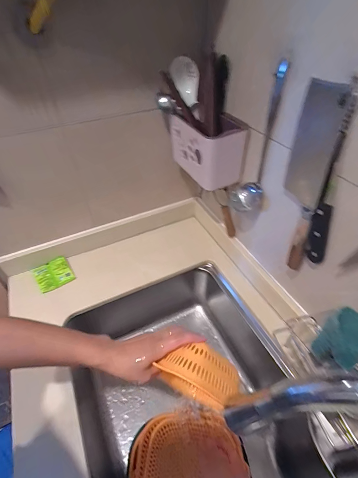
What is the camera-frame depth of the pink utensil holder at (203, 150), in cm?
59.6
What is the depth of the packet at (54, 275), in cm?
70.9
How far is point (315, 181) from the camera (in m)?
0.41
